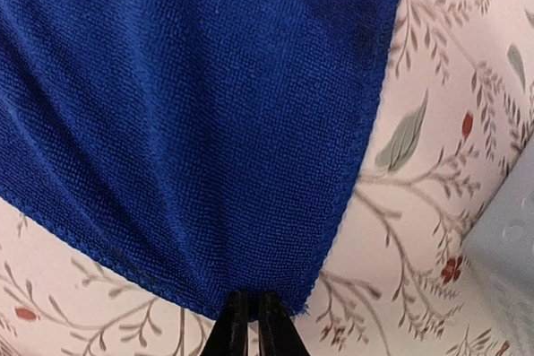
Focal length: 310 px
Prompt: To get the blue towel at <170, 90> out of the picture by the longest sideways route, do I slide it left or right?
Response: right

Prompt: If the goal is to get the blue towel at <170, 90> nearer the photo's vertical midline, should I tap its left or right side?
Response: left

